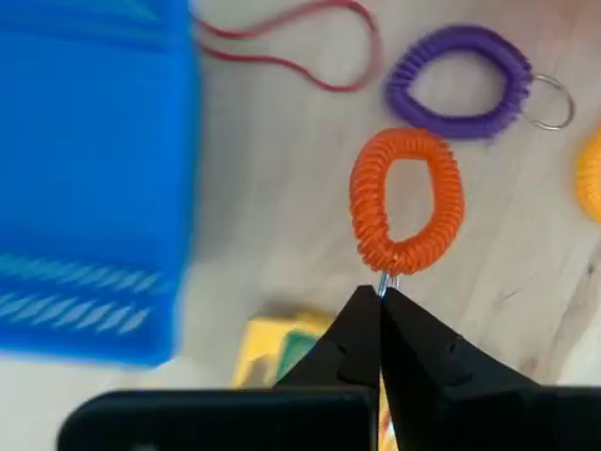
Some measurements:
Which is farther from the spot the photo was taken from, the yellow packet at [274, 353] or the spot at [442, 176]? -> The yellow packet at [274, 353]
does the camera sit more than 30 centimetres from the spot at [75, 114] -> No
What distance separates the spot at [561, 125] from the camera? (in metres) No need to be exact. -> Approx. 0.16 metres
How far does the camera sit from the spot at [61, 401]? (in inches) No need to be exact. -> Approx. 8 inches
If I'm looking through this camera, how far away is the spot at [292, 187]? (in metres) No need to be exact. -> Approx. 0.17 metres
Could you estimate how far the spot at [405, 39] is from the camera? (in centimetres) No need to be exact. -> Approx. 15 centimetres
